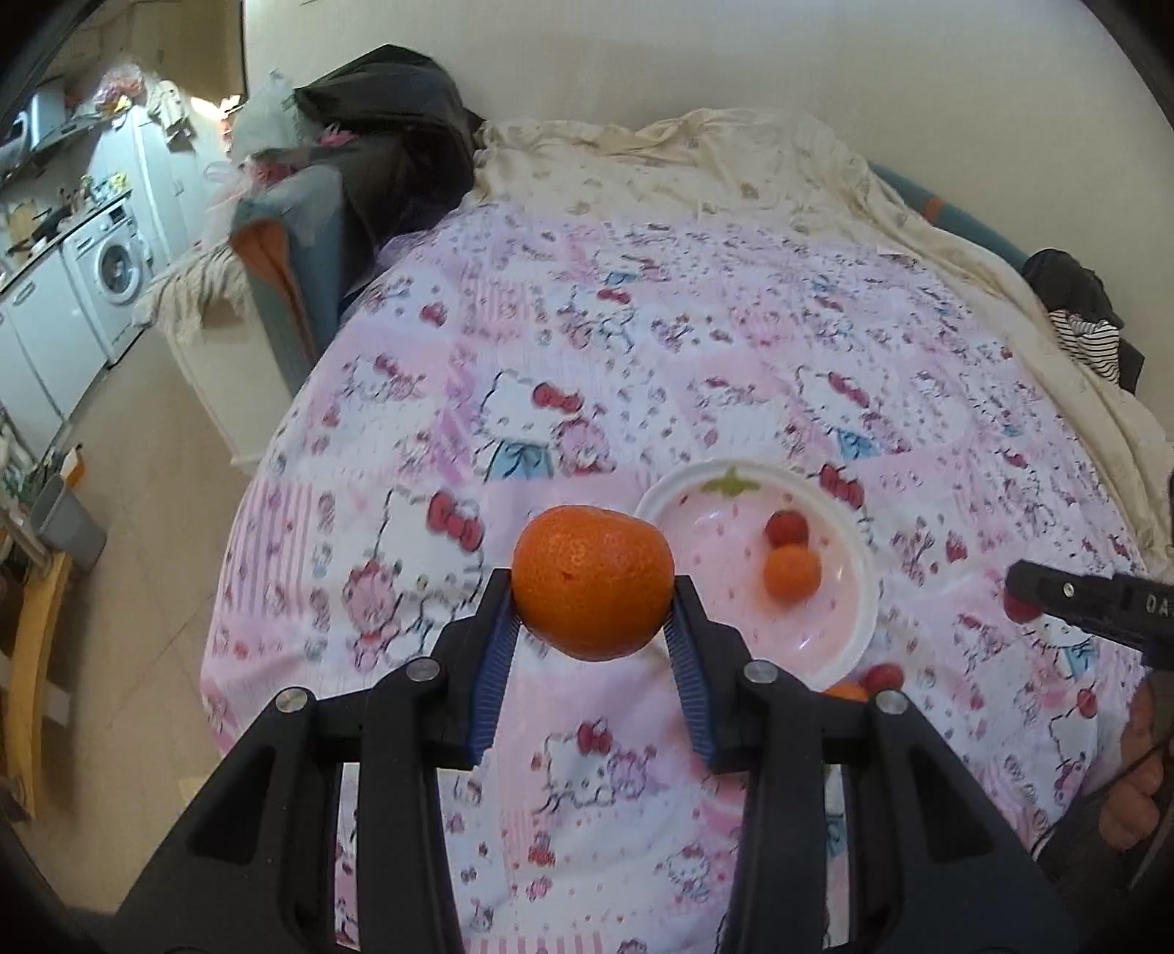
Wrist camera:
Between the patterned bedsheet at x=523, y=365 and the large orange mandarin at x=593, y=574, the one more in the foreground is the large orange mandarin.
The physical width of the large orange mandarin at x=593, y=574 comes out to forty-one millimetres.
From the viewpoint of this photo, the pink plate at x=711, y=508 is three hundred fifty-one millimetres away.
